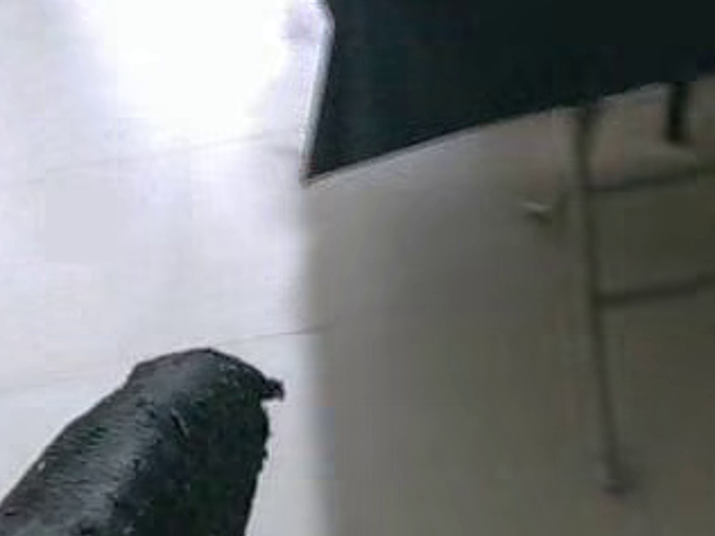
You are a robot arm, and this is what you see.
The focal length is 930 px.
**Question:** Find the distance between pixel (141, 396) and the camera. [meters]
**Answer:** 0.086 m.

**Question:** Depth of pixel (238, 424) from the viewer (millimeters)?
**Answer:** 94 mm.

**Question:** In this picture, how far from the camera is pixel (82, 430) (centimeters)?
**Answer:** 8.3 cm.

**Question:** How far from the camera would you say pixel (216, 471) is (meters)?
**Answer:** 0.086 m.

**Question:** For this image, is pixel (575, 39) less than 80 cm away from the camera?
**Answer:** Yes.

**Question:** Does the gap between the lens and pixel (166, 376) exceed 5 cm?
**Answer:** Yes.

